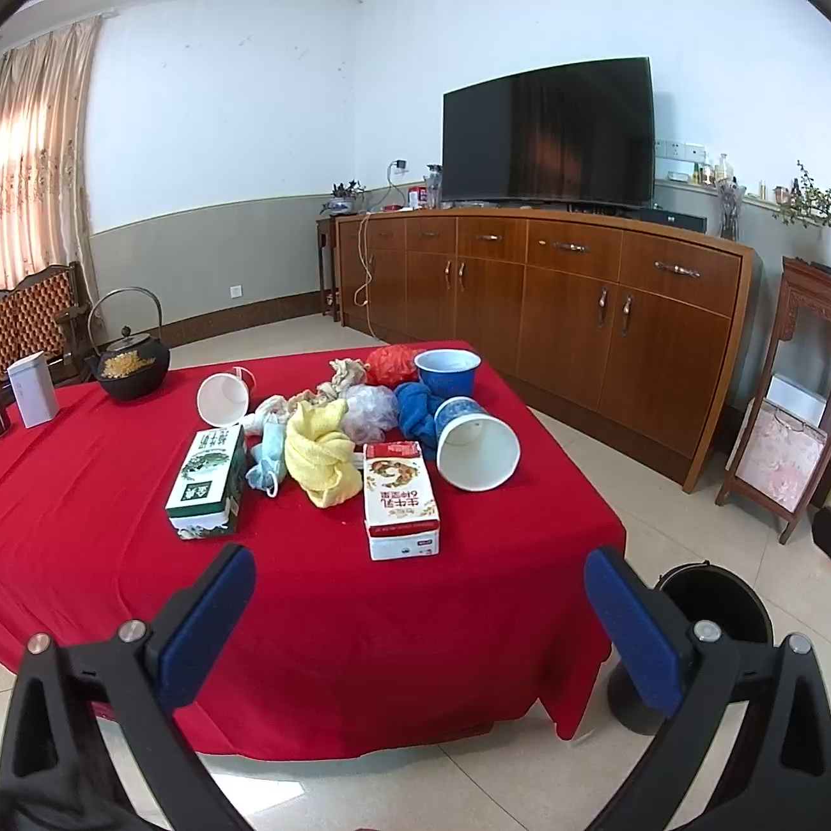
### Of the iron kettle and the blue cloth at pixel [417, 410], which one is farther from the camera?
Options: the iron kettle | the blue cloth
the iron kettle

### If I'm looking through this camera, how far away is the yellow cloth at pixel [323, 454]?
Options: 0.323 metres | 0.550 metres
0.323 metres

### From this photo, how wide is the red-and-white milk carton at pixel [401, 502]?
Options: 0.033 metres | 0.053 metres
0.053 metres

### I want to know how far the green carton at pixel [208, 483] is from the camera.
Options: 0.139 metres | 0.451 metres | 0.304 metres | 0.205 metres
0.304 metres

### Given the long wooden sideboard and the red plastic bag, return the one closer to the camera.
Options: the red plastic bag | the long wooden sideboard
the red plastic bag

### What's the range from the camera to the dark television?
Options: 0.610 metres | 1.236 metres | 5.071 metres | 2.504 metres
1.236 metres

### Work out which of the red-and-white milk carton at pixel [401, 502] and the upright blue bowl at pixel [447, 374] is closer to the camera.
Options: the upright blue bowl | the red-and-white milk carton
the red-and-white milk carton

